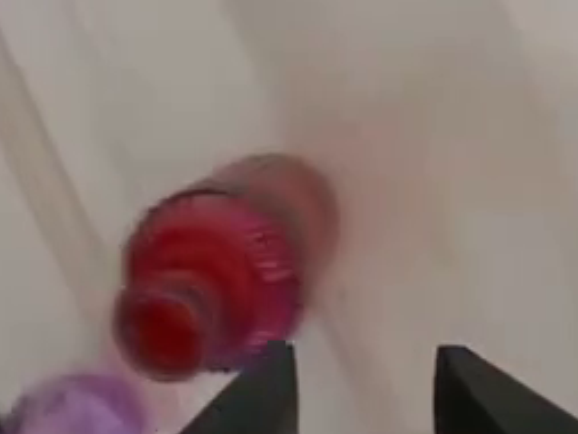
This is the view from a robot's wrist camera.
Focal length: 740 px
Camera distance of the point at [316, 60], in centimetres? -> About 29.1 centimetres.
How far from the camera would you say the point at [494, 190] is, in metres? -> Somewhere near 0.287 metres.
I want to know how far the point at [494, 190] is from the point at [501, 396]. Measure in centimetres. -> That's roughly 21.1 centimetres.
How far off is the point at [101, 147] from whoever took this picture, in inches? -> Looks like 12.4 inches.
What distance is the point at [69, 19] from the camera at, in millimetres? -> Maybe 307 millimetres.
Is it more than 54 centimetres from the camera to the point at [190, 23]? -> no
